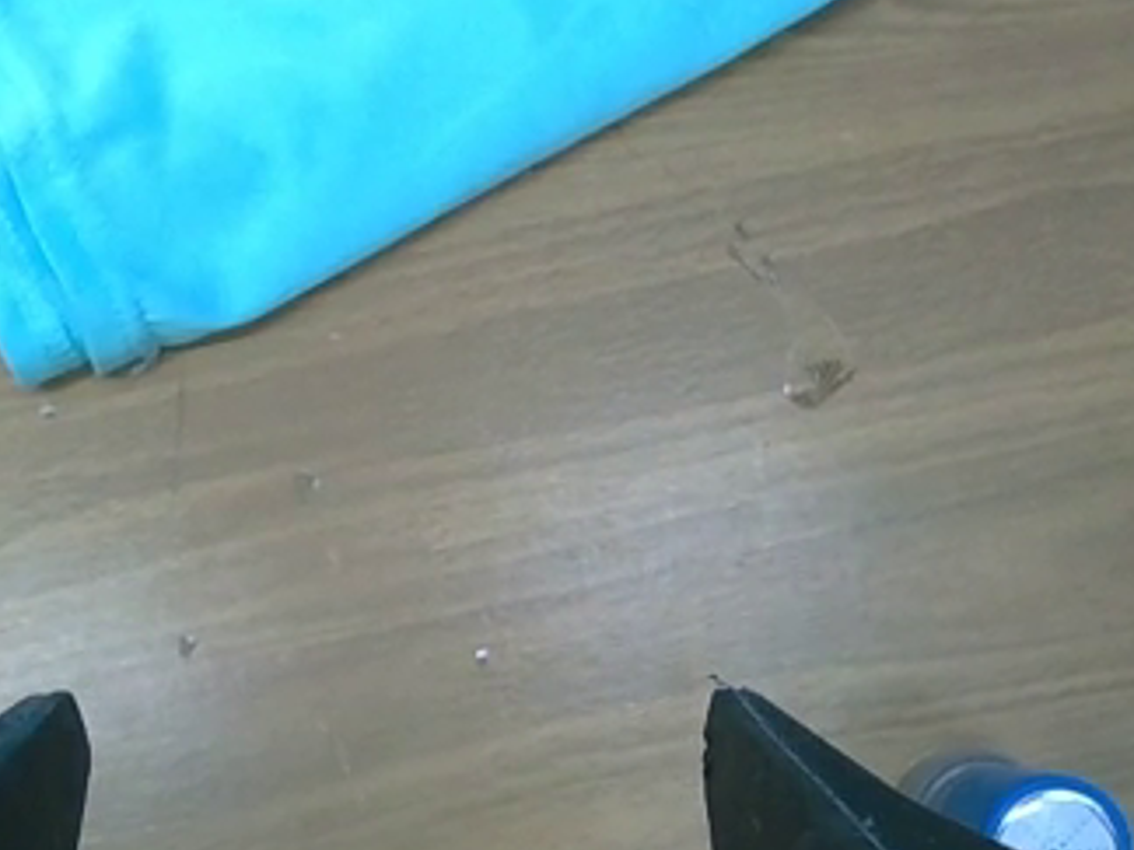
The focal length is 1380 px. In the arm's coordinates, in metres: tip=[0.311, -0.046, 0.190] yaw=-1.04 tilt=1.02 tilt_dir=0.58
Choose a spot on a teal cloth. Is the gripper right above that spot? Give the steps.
Teal cloth: at (141, 5)
Where the gripper would land: (486, 735)
Gap right in the image ≈ -0.080 m
Gap up in the image ≈ 0.178 m
Image right, in the arm's axes = (cos(yaw), sin(yaw)) = (cos(-1.04), sin(-1.04)) = (0.506, -0.862)
Image up, in the arm's axes = (-sin(yaw), cos(yaw)) = (0.862, 0.506)
Move = gap right * image right + gap up * image up = -0.080 * (0.506, -0.862) + 0.178 * (0.862, 0.506) = (0.113, 0.159) m
Goal = tip + move = (0.311, -0.046) + (0.113, 0.159) = (0.424, 0.113) m
Distance to move = sqrt(0.113^2 + 0.159^2) = 0.195 m
Lined up (within 0.02 m)? 0.195 >= 0.02, so no
